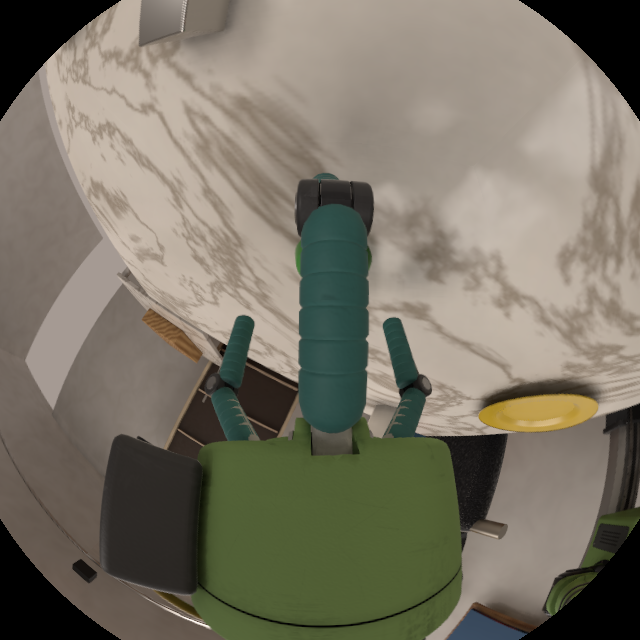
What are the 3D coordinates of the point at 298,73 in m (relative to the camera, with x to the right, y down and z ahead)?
(-0.010, -0.114, 0.060)

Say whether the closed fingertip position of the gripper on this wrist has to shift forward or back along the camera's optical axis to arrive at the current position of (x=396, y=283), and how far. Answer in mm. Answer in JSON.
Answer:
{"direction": "forward", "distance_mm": 27}

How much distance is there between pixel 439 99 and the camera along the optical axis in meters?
0.05

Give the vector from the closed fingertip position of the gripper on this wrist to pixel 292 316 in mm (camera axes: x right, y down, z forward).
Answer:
(-33, 15, 141)

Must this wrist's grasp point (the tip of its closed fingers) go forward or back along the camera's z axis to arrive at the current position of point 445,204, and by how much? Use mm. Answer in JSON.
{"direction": "back", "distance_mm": 36}

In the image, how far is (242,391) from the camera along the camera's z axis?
2.27m

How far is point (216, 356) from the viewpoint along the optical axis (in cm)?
169.5

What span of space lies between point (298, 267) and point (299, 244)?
17mm

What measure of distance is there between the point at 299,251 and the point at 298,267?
1.4 centimetres

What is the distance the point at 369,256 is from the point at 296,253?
0.05m

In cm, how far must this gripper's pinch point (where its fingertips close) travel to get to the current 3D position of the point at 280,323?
18.4

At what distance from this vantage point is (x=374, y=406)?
0.49 metres

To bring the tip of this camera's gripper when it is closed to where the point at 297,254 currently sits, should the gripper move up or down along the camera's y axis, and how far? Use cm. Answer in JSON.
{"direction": "up", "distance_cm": 2.4}

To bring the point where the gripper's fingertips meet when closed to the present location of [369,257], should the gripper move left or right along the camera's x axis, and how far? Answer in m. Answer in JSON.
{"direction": "right", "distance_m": 0.032}

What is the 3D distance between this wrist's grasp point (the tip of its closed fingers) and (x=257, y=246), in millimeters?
90

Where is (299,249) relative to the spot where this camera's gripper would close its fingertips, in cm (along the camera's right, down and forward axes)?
(-1.4, -2.6, 1.1)

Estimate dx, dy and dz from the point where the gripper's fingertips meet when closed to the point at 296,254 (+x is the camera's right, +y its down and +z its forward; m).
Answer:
(-0.016, -0.024, 0.016)

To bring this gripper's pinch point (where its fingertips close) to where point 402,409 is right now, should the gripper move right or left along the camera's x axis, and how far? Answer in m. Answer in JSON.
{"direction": "right", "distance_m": 0.040}

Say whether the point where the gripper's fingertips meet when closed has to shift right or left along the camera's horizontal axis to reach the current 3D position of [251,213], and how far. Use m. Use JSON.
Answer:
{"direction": "left", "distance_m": 0.052}

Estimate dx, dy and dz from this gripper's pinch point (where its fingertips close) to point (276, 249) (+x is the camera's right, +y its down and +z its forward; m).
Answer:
(-0.036, -0.039, 0.050)
